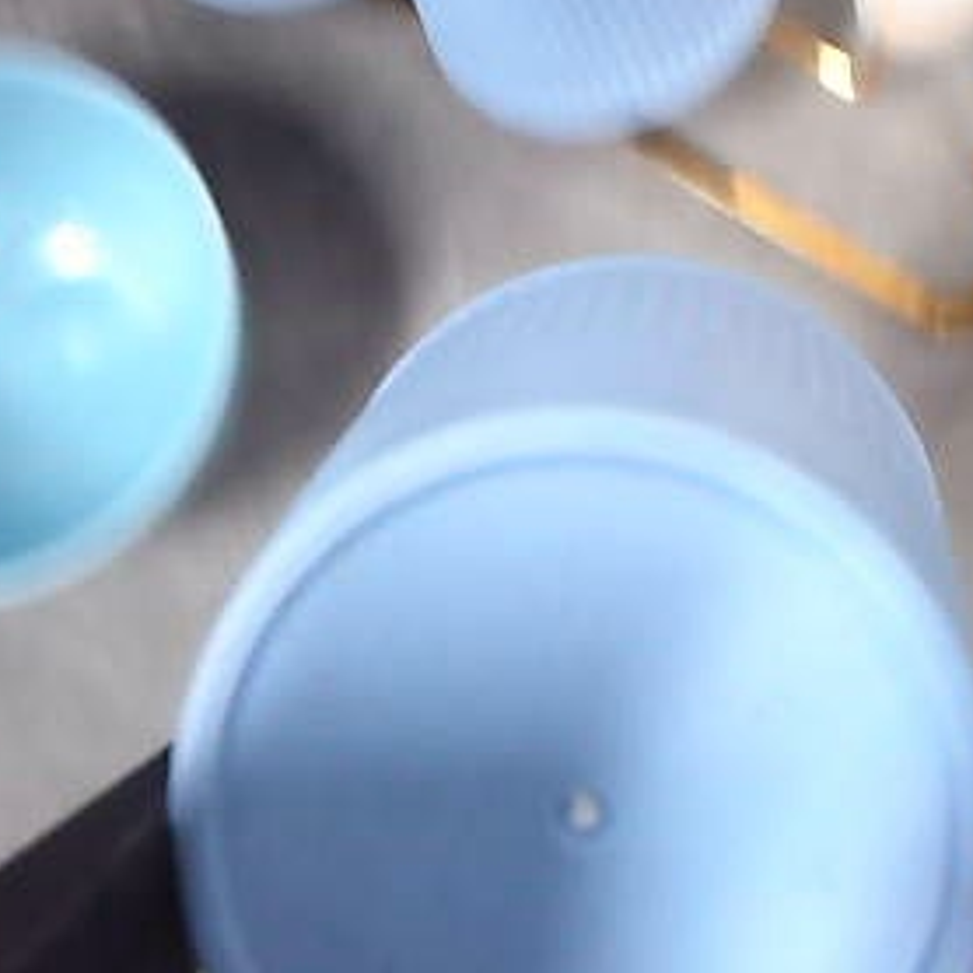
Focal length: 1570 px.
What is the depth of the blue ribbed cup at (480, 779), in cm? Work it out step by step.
Real size ≈ 5.2 cm
Opposite edges: (180, 851), (970, 662)
Apparent size = √((970 - 180)² + (851 - 662)²) = 812 px
Depth = focal length × real size / apparent size = 1570 × 5.2 / 812 = 10.1 cm
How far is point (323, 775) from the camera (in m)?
0.10
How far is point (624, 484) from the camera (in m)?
0.10
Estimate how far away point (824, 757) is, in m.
0.10
